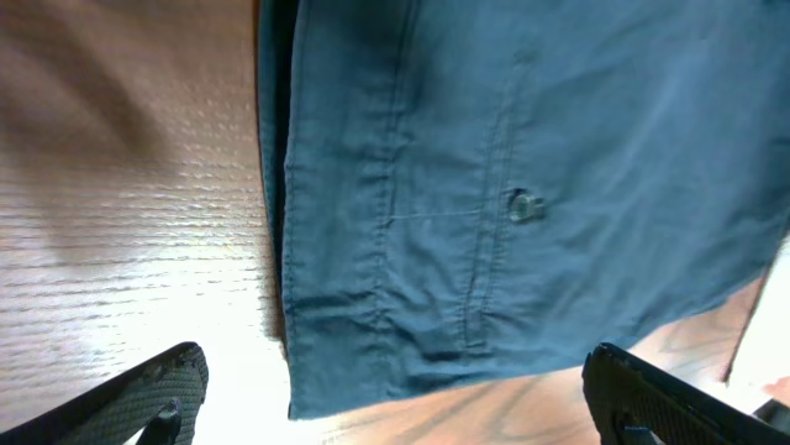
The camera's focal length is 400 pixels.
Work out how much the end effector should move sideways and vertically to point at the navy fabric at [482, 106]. 0.037m to the right; 0.041m up
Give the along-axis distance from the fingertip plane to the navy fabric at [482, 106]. 0.109m
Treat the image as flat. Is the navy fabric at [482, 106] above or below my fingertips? above
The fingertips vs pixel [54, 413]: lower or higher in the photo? higher
